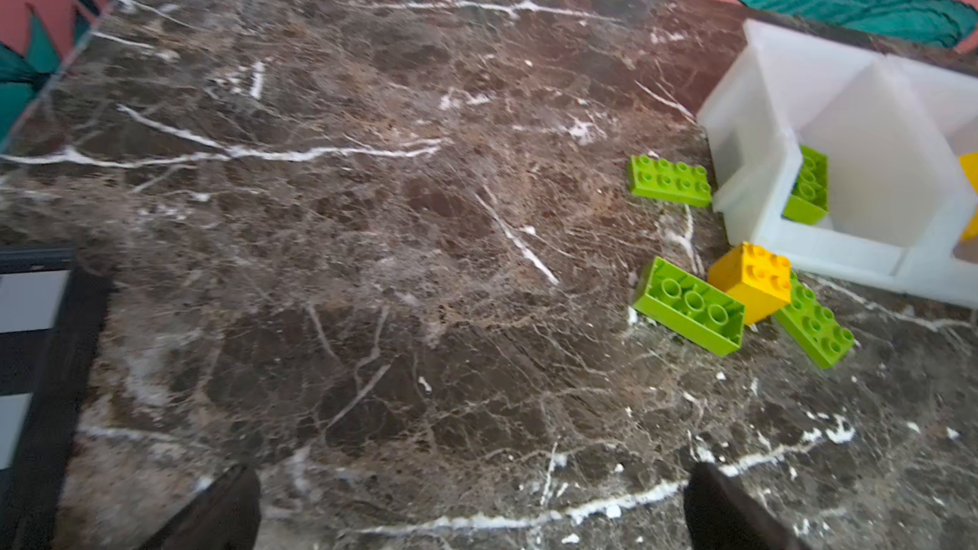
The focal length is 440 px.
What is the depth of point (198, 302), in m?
0.253
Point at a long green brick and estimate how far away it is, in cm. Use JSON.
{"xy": [804, 317], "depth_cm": 30.4}
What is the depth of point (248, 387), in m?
0.236
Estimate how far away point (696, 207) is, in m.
0.351
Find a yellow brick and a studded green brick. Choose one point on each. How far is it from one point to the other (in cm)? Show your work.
Yellow brick: at (748, 274), depth ≈ 27.6 cm
Studded green brick: at (662, 179), depth ≈ 34.2 cm
Difference in the image plane ≈ 6.9 cm
Depth difference = 34.2 - 27.6 = 6.6 cm
Straight-line distance = sqrt(difference in the image plane^2 + depth difference^2) = sqrt(6.9^2 + 6.6^2) = 9.5 cm
